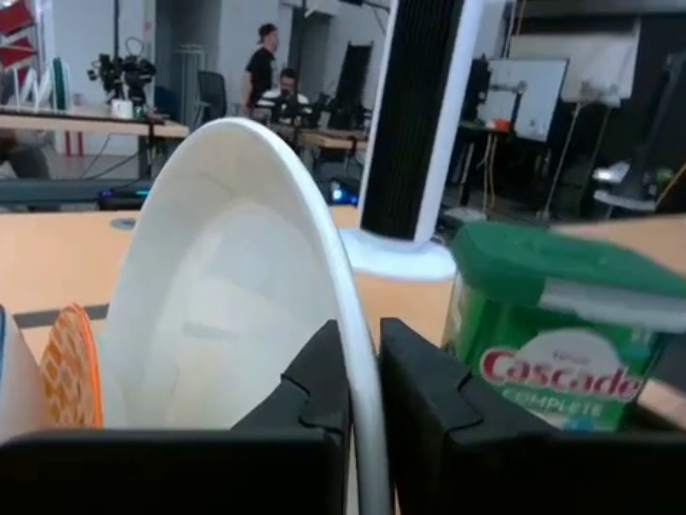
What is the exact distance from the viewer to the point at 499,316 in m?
0.36

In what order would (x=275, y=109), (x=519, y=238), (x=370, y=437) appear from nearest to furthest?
(x=370, y=437), (x=519, y=238), (x=275, y=109)

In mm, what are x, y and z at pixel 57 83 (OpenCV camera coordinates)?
(-1281, -780, 1997)

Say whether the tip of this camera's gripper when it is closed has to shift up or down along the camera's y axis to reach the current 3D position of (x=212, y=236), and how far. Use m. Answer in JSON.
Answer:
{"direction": "up", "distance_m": 0.029}

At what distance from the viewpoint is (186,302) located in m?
0.21

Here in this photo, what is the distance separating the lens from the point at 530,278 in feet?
1.11

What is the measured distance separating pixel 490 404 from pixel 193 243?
171 mm

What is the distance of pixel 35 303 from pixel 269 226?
0.51 m

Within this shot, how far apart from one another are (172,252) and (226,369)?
63mm

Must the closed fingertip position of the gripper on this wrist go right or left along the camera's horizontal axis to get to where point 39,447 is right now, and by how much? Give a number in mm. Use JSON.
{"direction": "left", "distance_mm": 26}

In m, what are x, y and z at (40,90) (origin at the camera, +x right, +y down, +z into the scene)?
(-1.355, -0.747, 1.988)

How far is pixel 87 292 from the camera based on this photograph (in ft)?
1.93

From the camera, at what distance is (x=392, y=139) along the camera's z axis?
868mm

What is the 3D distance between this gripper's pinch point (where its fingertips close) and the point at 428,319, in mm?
612

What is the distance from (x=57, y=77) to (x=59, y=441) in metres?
2.47

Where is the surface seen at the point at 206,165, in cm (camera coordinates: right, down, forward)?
(-5.6, -3.7, 18.5)

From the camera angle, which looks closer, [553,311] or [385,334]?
[385,334]

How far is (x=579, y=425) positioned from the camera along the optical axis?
1.226ft

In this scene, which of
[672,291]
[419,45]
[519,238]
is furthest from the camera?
[419,45]

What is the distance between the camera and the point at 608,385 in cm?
35.8

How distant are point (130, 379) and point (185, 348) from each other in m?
0.04

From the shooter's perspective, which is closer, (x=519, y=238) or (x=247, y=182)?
(x=247, y=182)

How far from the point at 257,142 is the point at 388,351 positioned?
9.4 centimetres

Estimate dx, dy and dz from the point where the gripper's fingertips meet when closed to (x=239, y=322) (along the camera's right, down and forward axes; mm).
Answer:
(-46, 7, 79)

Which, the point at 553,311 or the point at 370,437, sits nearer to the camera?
the point at 370,437

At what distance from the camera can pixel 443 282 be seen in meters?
0.87

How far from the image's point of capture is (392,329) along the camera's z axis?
97 mm
